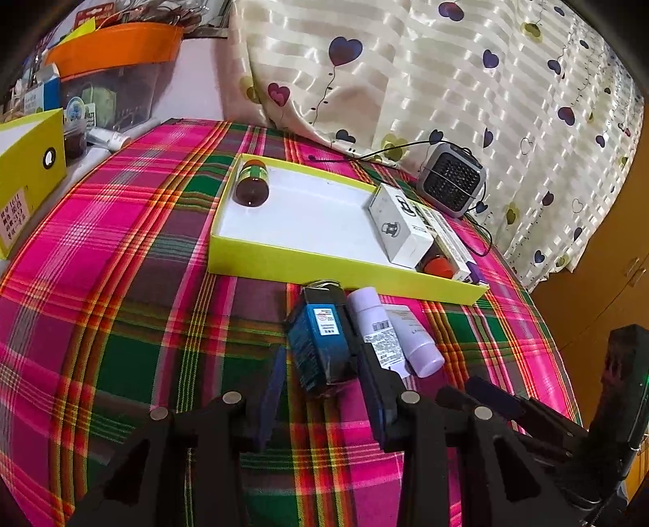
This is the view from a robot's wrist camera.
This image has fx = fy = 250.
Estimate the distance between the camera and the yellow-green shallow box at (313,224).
Approximately 240 millimeters.
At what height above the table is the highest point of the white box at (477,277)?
Approximately 38 millimeters.
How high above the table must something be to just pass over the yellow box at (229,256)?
Approximately 31 millimeters.
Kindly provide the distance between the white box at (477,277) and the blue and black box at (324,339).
Approximately 203 millimeters.
